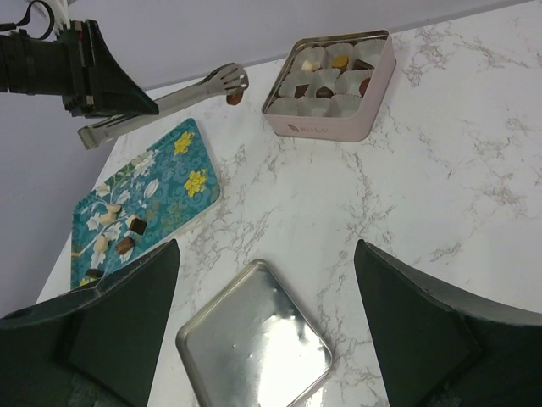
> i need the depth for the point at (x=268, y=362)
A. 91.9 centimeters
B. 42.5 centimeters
B
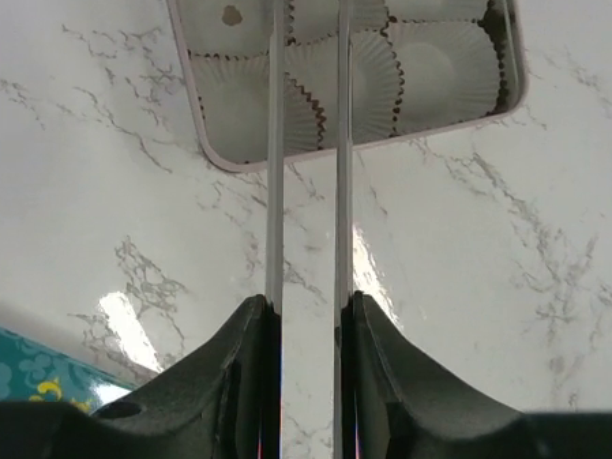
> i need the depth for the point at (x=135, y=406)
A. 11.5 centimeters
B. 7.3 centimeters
B
